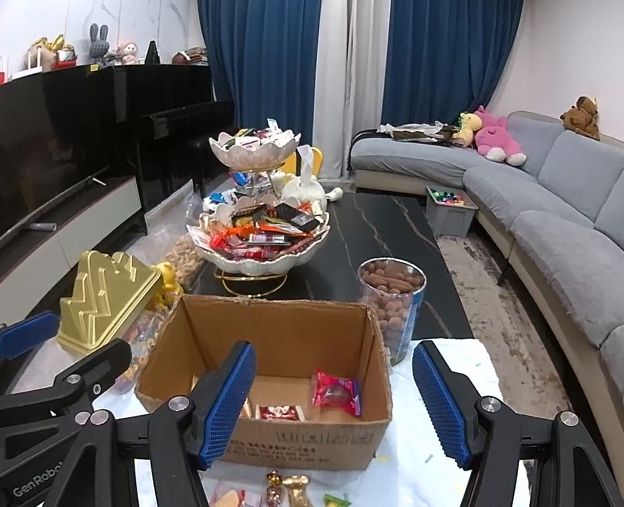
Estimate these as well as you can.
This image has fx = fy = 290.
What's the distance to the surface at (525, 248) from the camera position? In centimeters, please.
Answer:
93.2 cm
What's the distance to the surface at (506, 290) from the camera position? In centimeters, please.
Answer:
117.3 cm
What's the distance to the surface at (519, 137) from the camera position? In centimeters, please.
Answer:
178.2 cm
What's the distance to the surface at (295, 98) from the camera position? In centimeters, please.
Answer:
227.6 cm
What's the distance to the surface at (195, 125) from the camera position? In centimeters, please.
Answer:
184.7 cm
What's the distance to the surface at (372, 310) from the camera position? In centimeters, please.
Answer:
31.6 cm
